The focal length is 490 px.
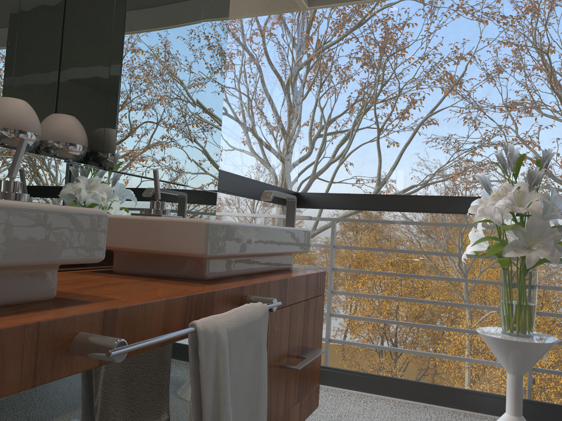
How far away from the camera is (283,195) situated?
185 centimetres

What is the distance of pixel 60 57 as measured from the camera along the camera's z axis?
4.83 ft

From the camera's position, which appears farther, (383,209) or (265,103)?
(265,103)

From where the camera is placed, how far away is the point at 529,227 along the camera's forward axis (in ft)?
6.15

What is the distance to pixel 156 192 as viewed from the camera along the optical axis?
3.94 feet

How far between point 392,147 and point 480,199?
115 inches

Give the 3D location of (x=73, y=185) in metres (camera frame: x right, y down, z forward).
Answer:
(-0.53, -0.05, 1.25)

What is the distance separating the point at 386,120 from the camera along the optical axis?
1418 centimetres

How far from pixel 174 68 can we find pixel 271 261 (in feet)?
2.35

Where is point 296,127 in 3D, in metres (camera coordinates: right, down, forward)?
(0.41, -2.12, 13.17)

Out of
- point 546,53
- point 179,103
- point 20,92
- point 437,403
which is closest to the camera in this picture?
point 20,92

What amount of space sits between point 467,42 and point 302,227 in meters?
2.46

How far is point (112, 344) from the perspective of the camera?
634 mm

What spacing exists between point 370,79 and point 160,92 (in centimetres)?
397

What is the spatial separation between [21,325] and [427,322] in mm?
54606

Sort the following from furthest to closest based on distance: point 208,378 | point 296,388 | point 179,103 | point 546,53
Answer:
point 546,53 > point 179,103 > point 296,388 > point 208,378

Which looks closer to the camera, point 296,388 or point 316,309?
point 296,388

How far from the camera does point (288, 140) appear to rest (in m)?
13.3

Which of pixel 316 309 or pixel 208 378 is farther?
pixel 316 309

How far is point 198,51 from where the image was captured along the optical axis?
1751 millimetres

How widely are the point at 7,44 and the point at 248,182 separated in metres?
1.16

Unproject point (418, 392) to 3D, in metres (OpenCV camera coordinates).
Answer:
(0.72, 0.98, 2.53)

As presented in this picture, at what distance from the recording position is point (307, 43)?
1246 cm
